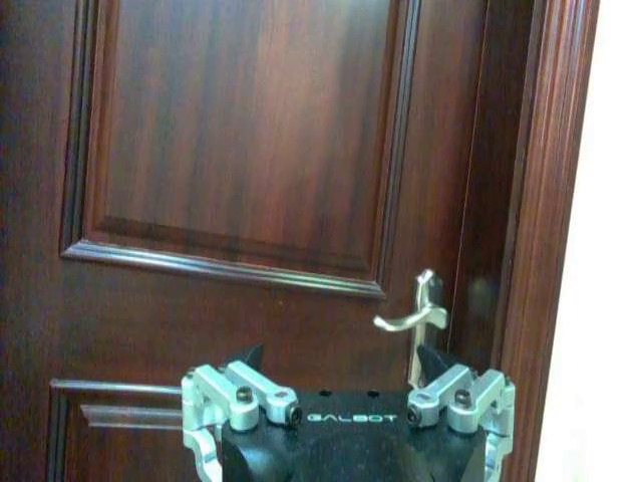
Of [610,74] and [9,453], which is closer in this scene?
[9,453]

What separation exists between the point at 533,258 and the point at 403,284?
0.571 feet

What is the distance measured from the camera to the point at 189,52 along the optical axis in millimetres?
433

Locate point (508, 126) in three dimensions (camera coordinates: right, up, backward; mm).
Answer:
(251, 120, -450)

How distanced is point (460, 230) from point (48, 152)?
575 millimetres

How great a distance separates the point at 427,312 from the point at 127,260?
41.3 cm

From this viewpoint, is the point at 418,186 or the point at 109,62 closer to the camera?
the point at 109,62

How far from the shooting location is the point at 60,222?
1.340 feet

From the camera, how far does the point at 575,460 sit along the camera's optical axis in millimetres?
473

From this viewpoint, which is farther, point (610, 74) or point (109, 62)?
point (610, 74)

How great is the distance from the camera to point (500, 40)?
1.569 ft

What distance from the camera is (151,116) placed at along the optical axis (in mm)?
427

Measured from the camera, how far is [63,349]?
416 mm

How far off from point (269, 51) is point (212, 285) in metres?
0.256

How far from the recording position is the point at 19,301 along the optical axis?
0.403 meters

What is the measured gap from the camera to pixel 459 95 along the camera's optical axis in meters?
0.513

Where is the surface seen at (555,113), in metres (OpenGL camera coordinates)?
(0.295, 0.124, -0.420)

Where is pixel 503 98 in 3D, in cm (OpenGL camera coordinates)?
(25.1, 15.3, -46.2)

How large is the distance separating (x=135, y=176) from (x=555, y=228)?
54.8cm

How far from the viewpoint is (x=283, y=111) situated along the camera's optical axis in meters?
0.461

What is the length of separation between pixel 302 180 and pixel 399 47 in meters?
0.211
